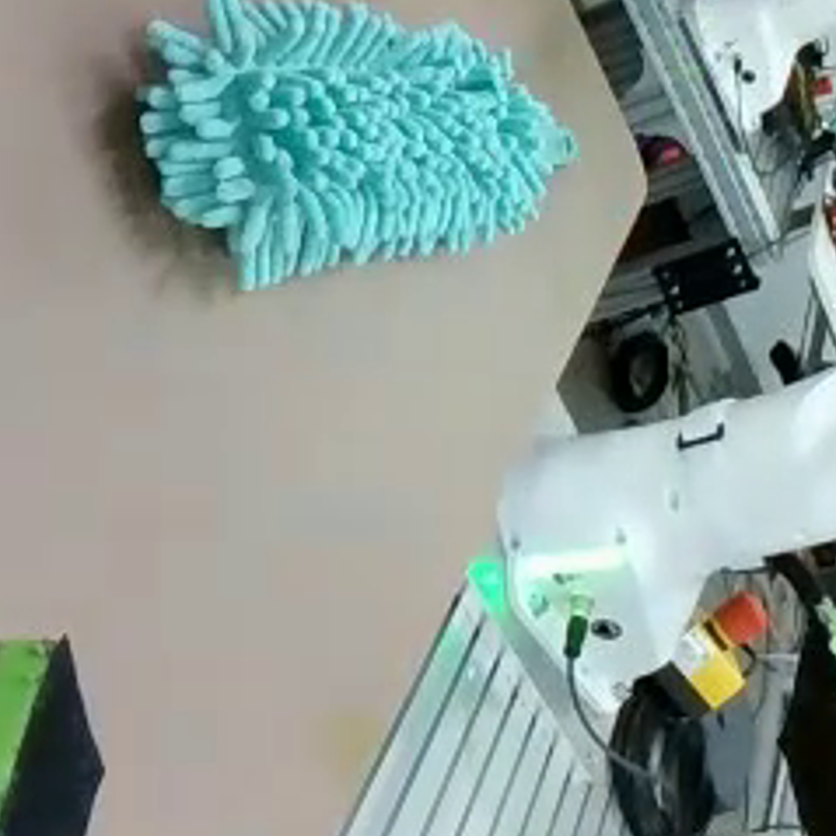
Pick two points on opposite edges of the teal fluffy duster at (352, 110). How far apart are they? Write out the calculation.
True span ≈ 11.0 cm
Endpoints: (333, 5), (379, 256)
Span in the image = √((379 − 333)² + (256 − 5)²) = 255 px
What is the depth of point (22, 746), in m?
0.12
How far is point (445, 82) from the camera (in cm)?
60.4
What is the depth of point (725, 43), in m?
1.76
